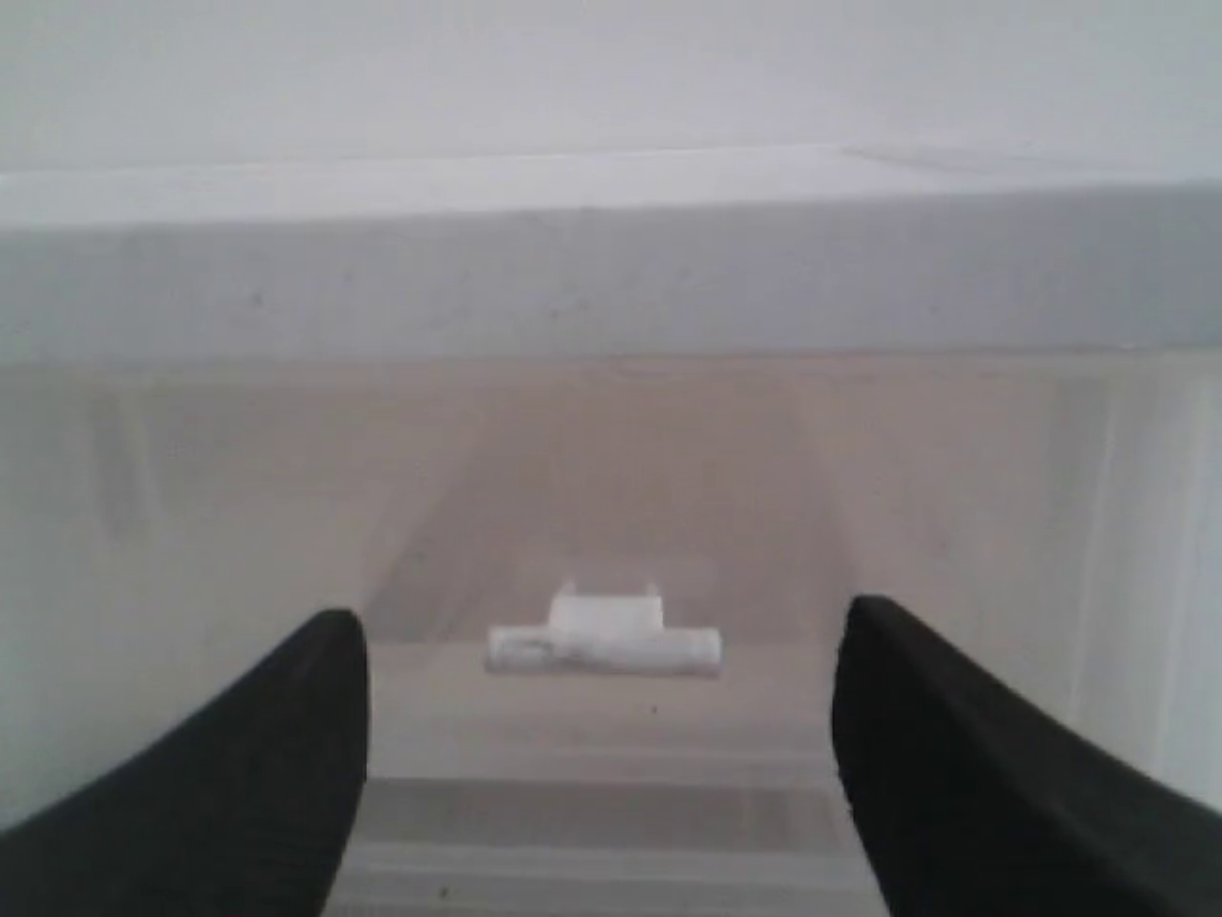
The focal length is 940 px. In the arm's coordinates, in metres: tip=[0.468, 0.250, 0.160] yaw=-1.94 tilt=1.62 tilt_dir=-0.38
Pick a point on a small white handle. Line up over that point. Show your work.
Small white handle: pixel (604, 646)
Where the gripper would land: (604, 669)
Error right in the image ≈ 0.000 m
Error up in the image ≈ 0.002 m
Image right, in the arm's axes = (cos(yaw), sin(yaw)) = (cos(-1.94), sin(-1.94)) = (-0.361, -0.933)
Image up, in the arm's axes = (-sin(yaw), cos(yaw)) = (0.933, -0.361)
Move = error right × image right + error up × image up = 0.000 × (-0.361, -0.933) + 0.002 × (0.933, -0.361) = (0.002, -0.001) m
Goal = tip + move = (0.468, 0.250) + (0.002, -0.001) = (0.470, 0.249) m
Distance to move = √(0.002² + (-0.001)²) = 0.002 m
Lined up before moving (within 0.02 m)? 0.002 < 0.02, so yes
